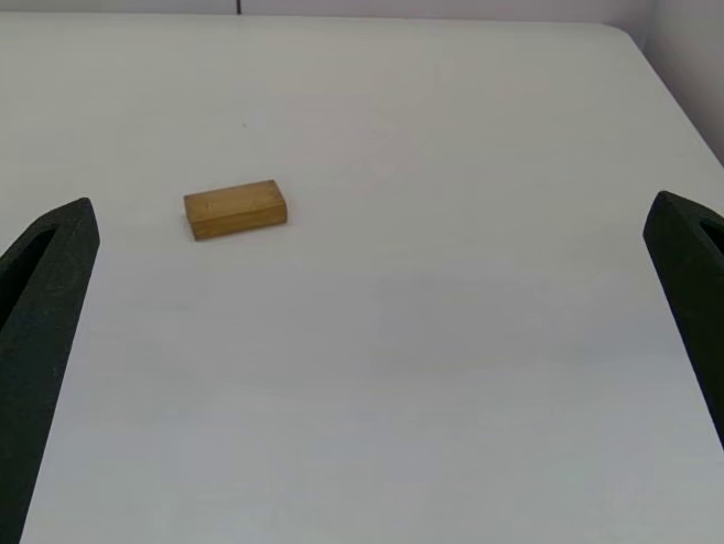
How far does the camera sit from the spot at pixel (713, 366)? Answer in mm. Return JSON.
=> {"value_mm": 110}
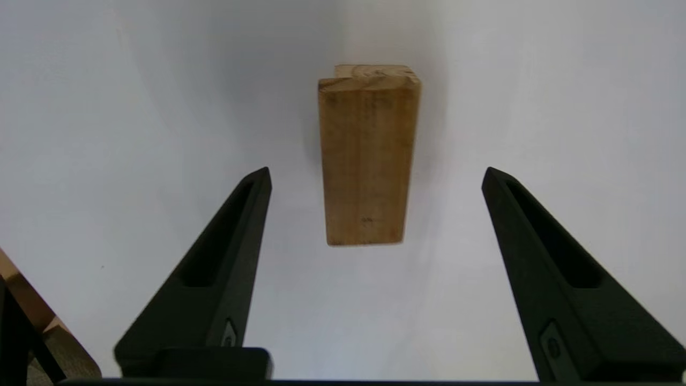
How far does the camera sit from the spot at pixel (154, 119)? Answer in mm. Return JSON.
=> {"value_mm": 180}
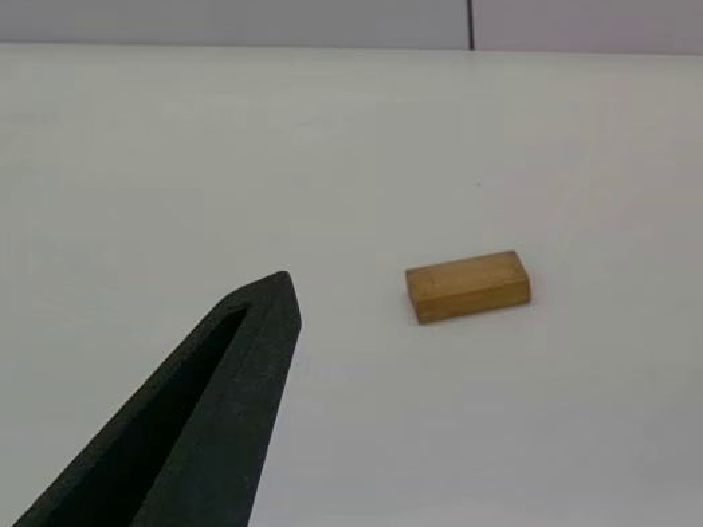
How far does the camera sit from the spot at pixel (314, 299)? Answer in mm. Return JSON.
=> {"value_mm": 473}
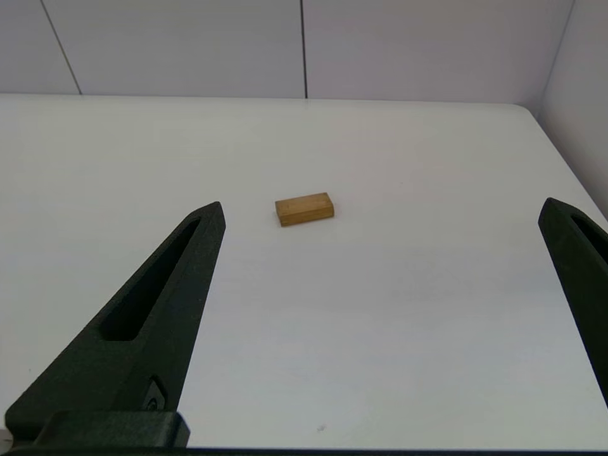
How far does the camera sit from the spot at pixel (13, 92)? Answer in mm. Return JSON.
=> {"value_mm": 730}
